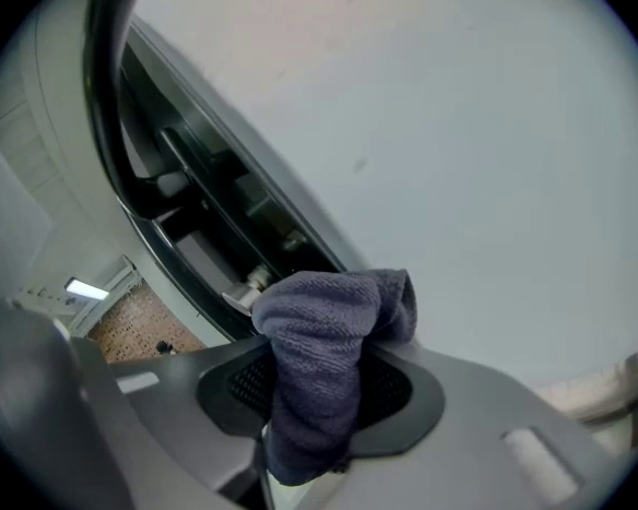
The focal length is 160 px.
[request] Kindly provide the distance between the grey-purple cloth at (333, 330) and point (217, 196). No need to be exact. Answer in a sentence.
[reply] Measured in 3D, the distance from the grey-purple cloth at (333, 330) to point (217, 196) is 99 mm.
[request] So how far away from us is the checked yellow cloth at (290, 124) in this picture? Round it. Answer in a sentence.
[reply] No checked yellow cloth in view, so I can't say.
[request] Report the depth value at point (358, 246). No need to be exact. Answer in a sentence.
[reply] Point (358, 246) lies at roughly 89 mm from the camera.
